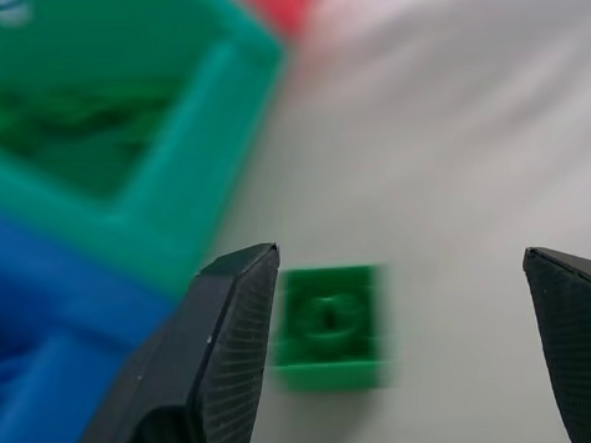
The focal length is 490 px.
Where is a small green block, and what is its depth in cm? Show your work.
Pixel: (327, 348)
Opposite edges: (279, 332), (377, 327)
Size in pixels = √((377 − 279)² + (332 − 327)²) = 98 px
True size ≈ 3.0 cm
Distance from the camera = focal length × true size / size in pixels = 490 × 3.0 / 98 = 15.0 cm
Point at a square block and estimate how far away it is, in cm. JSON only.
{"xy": [56, 320], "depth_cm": 13.1}
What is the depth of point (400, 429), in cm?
13.4
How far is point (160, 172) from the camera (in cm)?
14.7
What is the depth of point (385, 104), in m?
0.22
